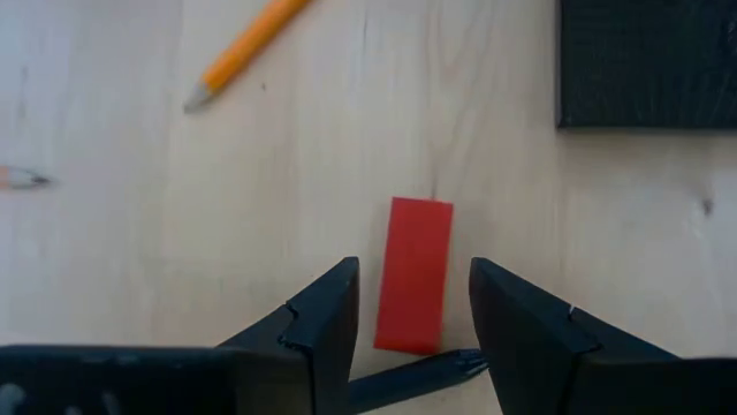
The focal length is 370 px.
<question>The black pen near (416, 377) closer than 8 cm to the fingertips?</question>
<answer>yes</answer>
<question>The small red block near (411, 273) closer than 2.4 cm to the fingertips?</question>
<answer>yes</answer>
